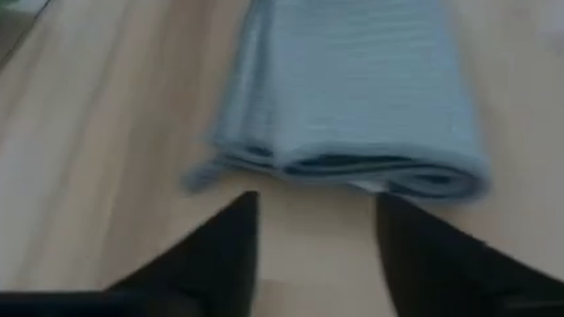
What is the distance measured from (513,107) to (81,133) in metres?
0.22

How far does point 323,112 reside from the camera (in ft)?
0.67

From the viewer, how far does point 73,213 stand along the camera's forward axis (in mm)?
176

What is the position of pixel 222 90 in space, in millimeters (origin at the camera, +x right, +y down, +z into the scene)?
(-30, -35, 216)

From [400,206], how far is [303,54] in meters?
0.15

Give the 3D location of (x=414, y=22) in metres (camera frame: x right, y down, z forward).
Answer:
(0.078, -0.080, 0.244)

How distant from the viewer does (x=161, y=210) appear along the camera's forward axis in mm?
178

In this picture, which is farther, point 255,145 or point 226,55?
point 226,55

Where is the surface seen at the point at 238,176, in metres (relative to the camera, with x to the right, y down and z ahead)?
(-0.019, 0.008, 0.189)

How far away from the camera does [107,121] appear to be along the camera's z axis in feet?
0.67

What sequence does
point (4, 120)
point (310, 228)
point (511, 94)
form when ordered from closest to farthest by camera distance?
point (310, 228)
point (4, 120)
point (511, 94)

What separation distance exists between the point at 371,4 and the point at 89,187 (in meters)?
0.19

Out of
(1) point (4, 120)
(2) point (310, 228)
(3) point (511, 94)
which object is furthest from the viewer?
(3) point (511, 94)

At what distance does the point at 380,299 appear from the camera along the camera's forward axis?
16.2 centimetres

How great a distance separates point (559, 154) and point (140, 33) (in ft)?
0.75

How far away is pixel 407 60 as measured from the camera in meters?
0.23

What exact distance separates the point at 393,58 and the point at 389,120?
0.05m

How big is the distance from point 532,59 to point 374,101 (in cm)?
11.0

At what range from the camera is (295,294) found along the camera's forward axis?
0.16 metres

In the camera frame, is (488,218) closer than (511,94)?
Yes

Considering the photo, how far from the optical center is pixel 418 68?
224 millimetres

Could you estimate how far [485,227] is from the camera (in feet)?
0.59

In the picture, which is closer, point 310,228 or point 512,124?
point 310,228
